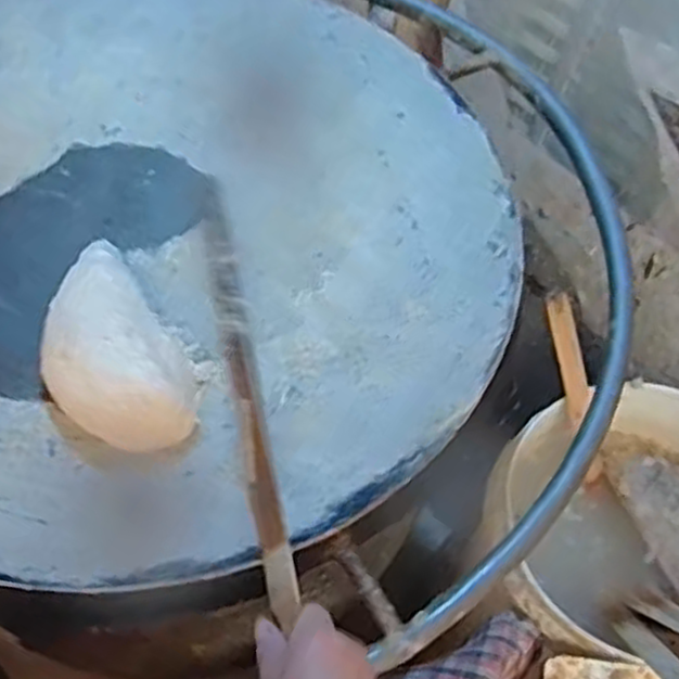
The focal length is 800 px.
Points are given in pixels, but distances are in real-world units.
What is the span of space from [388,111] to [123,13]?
10.87 inches

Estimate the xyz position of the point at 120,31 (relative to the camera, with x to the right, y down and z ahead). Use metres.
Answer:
(-0.208, -0.280, 0.807)

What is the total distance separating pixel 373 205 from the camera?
702 millimetres

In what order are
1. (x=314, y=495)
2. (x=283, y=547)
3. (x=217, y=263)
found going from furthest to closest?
(x=217, y=263), (x=314, y=495), (x=283, y=547)

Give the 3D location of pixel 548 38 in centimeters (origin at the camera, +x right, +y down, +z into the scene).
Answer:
(22.6, -32.0, 99.5)

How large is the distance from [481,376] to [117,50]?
0.46m

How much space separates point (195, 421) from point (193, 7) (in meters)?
0.46

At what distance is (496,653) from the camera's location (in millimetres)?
634

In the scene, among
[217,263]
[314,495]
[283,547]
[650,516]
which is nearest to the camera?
[283,547]

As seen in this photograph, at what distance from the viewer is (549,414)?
80.2 centimetres

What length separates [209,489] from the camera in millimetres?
535

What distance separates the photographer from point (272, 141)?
2.385 ft

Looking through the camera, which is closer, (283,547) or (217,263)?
(283,547)

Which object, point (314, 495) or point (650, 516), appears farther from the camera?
point (650, 516)

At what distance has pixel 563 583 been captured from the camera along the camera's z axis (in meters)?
0.77

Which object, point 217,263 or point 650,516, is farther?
point 650,516

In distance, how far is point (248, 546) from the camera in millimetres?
510

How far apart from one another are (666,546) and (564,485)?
1.000 ft

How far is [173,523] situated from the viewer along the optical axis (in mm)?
519

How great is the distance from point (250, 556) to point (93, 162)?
0.38m

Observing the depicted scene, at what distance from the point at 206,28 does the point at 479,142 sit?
276mm

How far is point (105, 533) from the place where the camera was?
1.675 ft

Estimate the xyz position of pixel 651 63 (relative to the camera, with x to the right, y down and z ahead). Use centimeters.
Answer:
(30.6, -26.3, 89.9)
